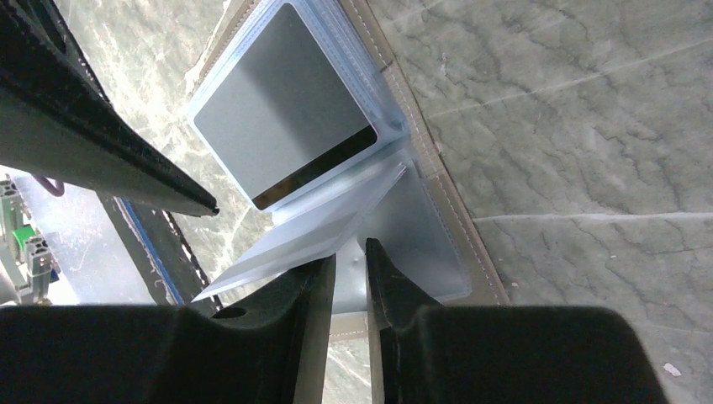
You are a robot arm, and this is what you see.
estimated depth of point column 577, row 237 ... 113 mm
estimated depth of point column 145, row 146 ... 97 mm
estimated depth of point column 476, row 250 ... 135 mm
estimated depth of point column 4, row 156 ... 96 mm
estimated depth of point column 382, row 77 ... 133 mm
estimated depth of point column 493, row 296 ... 137 mm
